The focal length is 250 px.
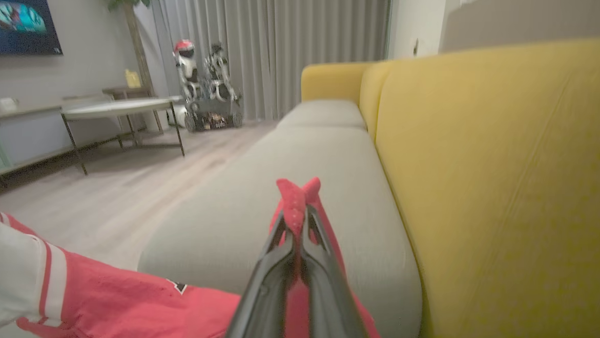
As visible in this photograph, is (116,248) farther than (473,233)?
Yes

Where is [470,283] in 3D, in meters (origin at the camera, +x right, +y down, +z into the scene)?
(0.243, 0.163, 0.343)

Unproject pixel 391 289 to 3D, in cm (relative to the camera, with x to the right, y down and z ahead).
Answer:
(15.6, 20.3, 41.1)

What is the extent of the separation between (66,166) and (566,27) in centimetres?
298.9

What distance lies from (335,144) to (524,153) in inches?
30.98

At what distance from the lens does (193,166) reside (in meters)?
1.926

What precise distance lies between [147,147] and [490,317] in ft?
8.442

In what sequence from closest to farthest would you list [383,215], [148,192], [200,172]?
[383,215], [148,192], [200,172]

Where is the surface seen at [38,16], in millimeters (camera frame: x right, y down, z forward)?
(-2130, -1252, 2002)

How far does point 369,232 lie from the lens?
0.498m

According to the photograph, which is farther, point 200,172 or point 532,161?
point 200,172

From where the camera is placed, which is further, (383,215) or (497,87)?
(383,215)

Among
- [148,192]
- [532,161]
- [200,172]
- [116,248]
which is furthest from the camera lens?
[200,172]

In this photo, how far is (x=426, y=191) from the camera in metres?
0.497

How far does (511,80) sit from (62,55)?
323.2 centimetres

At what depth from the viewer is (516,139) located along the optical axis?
11.32 inches

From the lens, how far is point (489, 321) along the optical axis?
13.09 inches

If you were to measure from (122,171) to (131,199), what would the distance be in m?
0.608

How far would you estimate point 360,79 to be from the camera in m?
2.470

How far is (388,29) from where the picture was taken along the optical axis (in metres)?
2.984

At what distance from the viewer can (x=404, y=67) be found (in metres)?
0.957

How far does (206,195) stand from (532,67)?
67.1cm

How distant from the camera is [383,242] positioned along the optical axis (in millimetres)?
474
